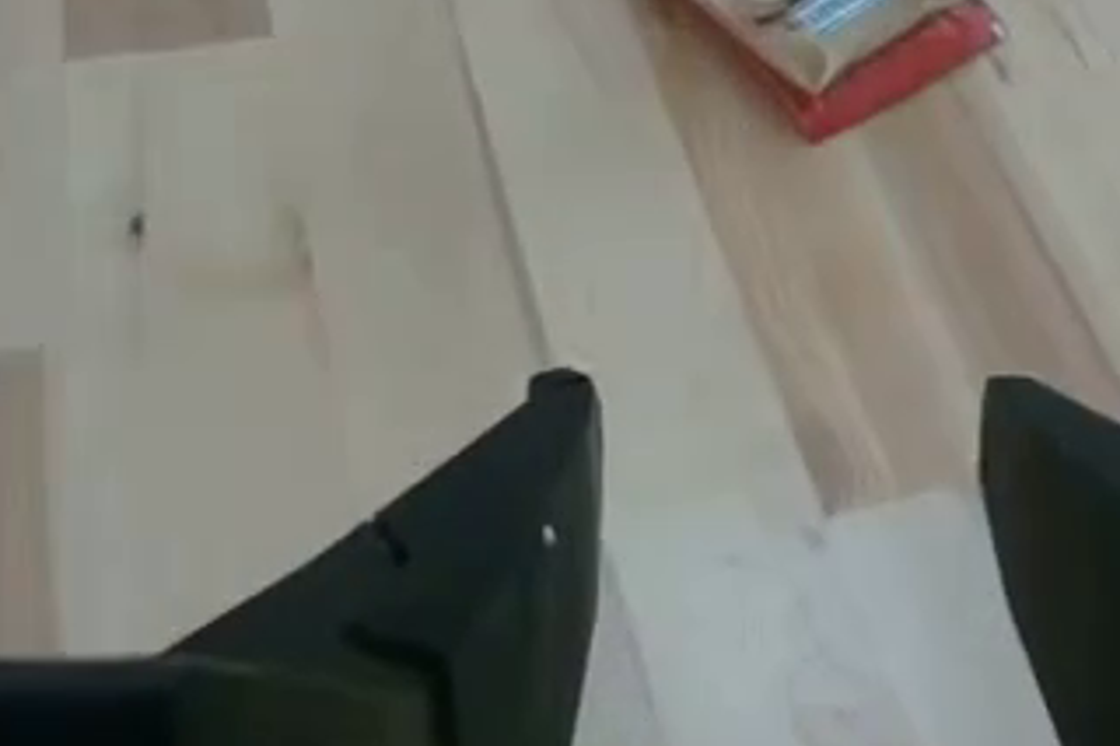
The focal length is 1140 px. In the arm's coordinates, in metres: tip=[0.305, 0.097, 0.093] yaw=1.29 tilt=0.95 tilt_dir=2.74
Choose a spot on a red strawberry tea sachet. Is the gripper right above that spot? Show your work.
Red strawberry tea sachet: pixel (848, 19)
Where the gripper would land: (638, 672)
Error right in the image ≈ 0.049 m
Error up in the image ≈ 0.158 m
Image right, in the arm's axes = (cos(yaw), sin(yaw)) = (cos(1.29), sin(1.29)) = (0.277, 0.961)
Image up, in the arm's axes = (-sin(yaw), cos(yaw)) = (-0.961, 0.277)
Move = error right · image right + error up · image up = 0.049 · (0.277, 0.961) + 0.158 · (-0.961, 0.277) = (-0.138, 0.091) m
New position = tip + move = (0.305, 0.097) + (-0.138, 0.091) = (0.167, 0.188) m
Length of the move = √((-0.138)² + 0.091²) = 0.165 m
Lined up (within 0.02 m)? 0.165 ≥ 0.02, so no
